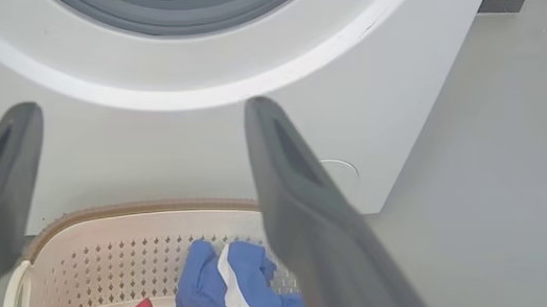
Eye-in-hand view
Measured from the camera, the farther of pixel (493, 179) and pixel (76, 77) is pixel (493, 179).
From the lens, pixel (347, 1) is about 51.4 cm away.
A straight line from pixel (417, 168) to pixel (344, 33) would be 40.4 cm long.
